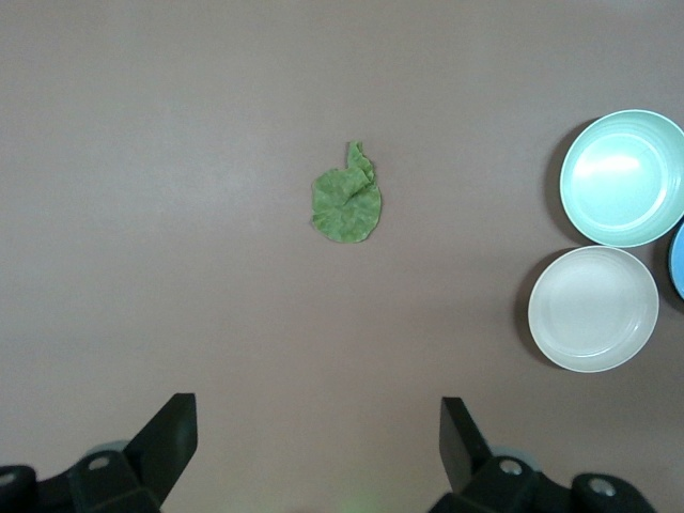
### I want to know how far the table seen at (319, 428) is from the camera. In cm, please. Roughly is fine. Use a full sentence.
Relative to the camera, the table seen at (319, 428) sits at a depth of 68 centimeters.

### I want to know how far the beige-pink plate seen at (592, 308) is from the camera. In cm, please. Roughly is fine. Use a full sentence.
Relative to the camera, the beige-pink plate seen at (592, 308) sits at a depth of 64 centimeters.

### I want to know how far pixel (525, 24) is from the camera. In cm, please. Roughly is fine. Use a full sentence.
Relative to the camera, pixel (525, 24) sits at a depth of 60 centimeters.

### I want to know how far pixel (620, 208) is from the camera. In cm, please. Roughly is fine. Use a full sentence.
Relative to the camera, pixel (620, 208) sits at a depth of 62 centimeters.

### I want to know how far pixel (573, 422) is from the camera. In cm, please. Roughly is fine. Use a full sentence.
Relative to the camera, pixel (573, 422) sits at a depth of 67 centimeters.

### I want to know how far pixel (51, 174) is from the camera. In cm, please. Roughly is fine. Use a full sentence.
Relative to the camera, pixel (51, 174) sits at a depth of 63 centimeters.

### I want to know how far pixel (27, 428) is from the camera. In cm, please. Roughly is fine. Use a full sentence.
Pixel (27, 428) appears at a camera distance of 68 centimeters.

